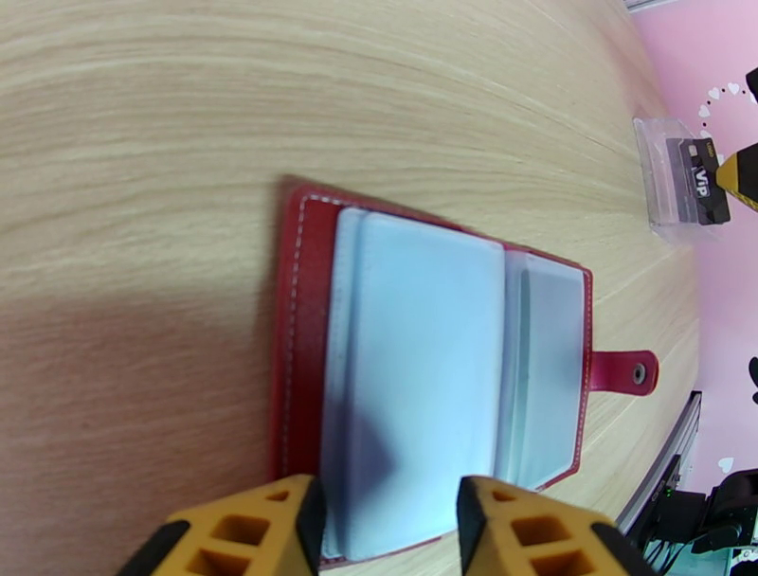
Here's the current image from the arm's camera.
hand-frame displacement to the card holder at (417, 361): right: 1 cm / up: 2 cm / forward: 3 cm
